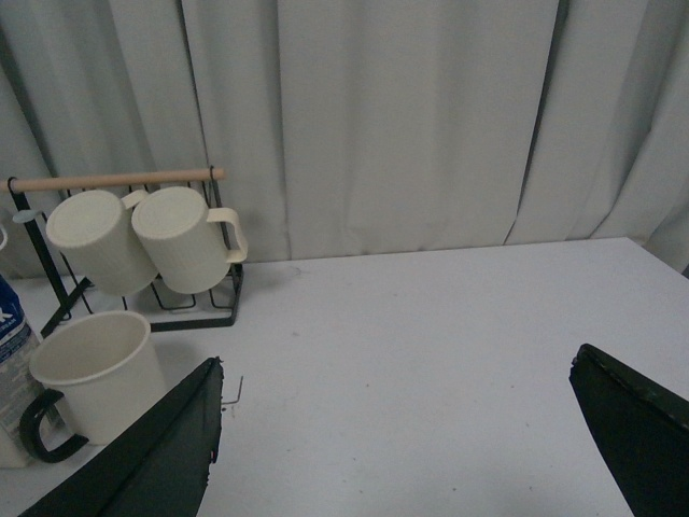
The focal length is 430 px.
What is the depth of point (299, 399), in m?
0.423
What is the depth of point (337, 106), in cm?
50.0
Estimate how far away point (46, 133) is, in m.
0.509
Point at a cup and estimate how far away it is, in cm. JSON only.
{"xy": [176, 225], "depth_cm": 42.7}
